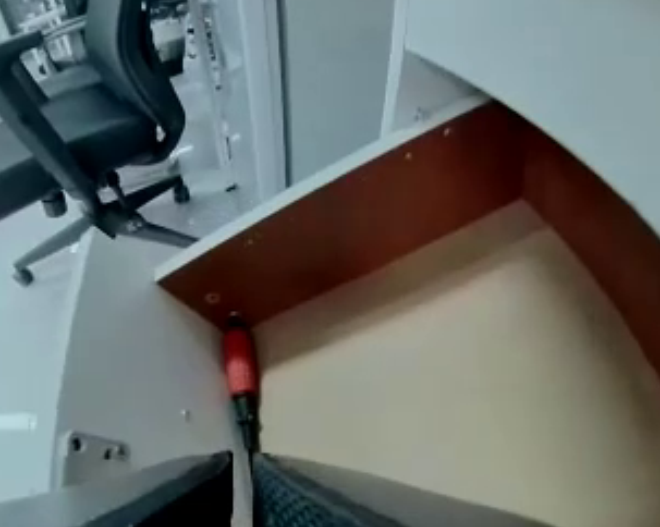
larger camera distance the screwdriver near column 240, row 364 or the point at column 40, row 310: the point at column 40, row 310
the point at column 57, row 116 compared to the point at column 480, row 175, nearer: the point at column 480, row 175
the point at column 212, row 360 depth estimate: 0.23 metres
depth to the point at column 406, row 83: 0.18 metres
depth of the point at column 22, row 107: 0.35 metres
